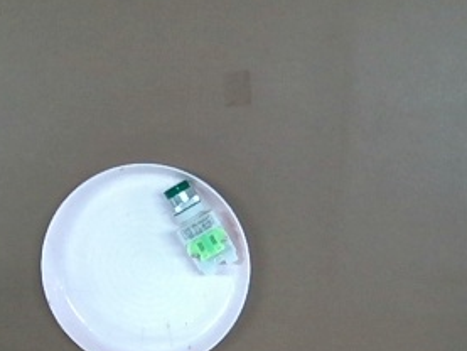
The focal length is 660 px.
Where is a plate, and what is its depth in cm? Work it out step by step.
Position in the image: (127, 294)
Opposite edges: (41, 267), (250, 267)
Span in pixels = 250 - 41 = 209 px
Physical span ≈ 18.7 cm
Distance from the camera = focal length × physical span / span in pixels = 660 × 18.7 / 209 = 59.1 cm
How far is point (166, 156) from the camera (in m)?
0.582
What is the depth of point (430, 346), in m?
0.599
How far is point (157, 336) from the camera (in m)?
0.601
